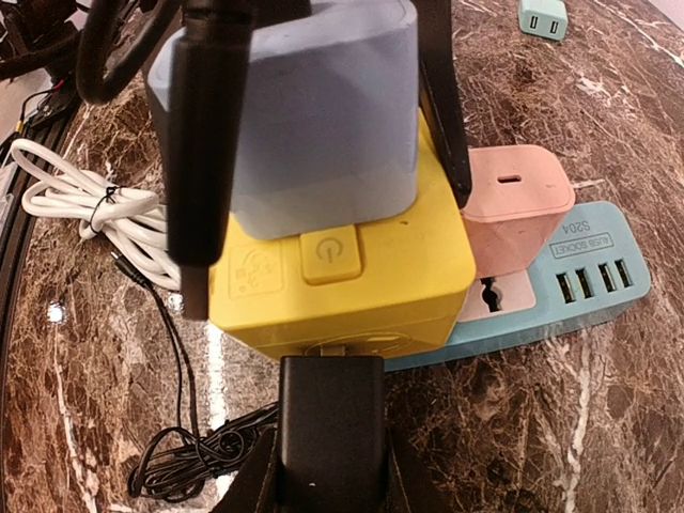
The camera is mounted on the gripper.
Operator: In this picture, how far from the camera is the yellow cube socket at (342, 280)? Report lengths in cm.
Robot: ~7.4 cm.
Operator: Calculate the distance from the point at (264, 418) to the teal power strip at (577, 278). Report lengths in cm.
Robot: ~14.6 cm.
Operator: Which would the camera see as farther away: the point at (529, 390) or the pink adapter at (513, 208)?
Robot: The point at (529, 390).
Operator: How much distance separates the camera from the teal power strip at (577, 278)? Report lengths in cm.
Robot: ~12.6 cm.
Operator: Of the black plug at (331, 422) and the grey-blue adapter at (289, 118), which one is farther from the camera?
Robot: The black plug.
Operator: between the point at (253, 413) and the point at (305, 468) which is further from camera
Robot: The point at (253, 413).
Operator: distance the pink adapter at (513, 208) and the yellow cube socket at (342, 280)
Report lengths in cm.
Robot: ~5.7 cm.
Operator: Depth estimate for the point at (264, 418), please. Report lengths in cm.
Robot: ~15.0 cm.
